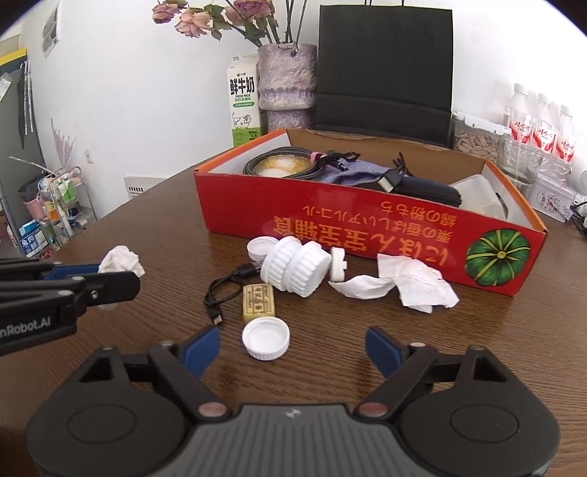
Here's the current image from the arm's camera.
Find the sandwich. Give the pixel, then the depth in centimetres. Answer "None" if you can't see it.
None
